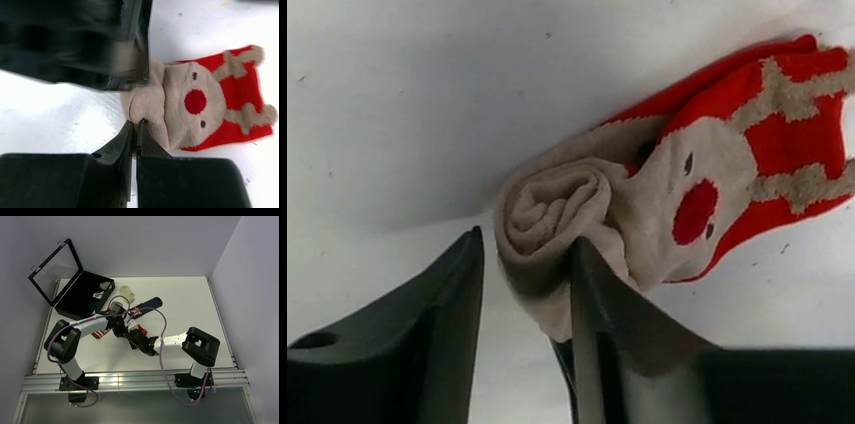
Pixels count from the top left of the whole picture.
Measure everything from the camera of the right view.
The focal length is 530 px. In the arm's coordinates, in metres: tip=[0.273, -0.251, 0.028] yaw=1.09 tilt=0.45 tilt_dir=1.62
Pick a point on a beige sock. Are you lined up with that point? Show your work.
Beige sock: at (697, 180)
Spot straight below the gripper: (527, 244)
Error right in the image ~ 0.057 m
Error up in the image ~ 0.006 m
Image right, in the arm's axes = (cos(yaw), sin(yaw)) = (cos(1.09), sin(1.09)) = (0.462, 0.887)
Image up, in the arm's axes = (-sin(yaw), cos(yaw)) = (-0.887, 0.462)
Move = error right * image right + error up * image up = 0.057 * (0.462, 0.887) + 0.006 * (-0.887, 0.462) = (0.021, 0.053) m
Goal = tip + move = (0.273, -0.251) + (0.021, 0.053) = (0.294, -0.198) m
Distance to move = sqrt(0.021**2 + 0.053**2) = 0.057 m
Lined up (within 0.02 m)? 0.057 >= 0.02, so no
